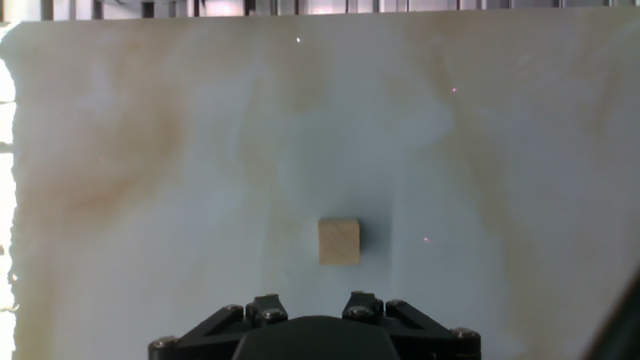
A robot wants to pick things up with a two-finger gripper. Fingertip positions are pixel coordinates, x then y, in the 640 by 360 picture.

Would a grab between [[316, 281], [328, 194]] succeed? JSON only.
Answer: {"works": true}

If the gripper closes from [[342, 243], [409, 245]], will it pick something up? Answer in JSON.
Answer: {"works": false, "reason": "finger_hits_object"}

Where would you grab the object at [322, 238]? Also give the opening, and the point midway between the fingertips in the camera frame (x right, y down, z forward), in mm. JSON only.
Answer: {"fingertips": [[304, 239], [371, 238]], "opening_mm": 52, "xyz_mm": [12, 49, 352]}

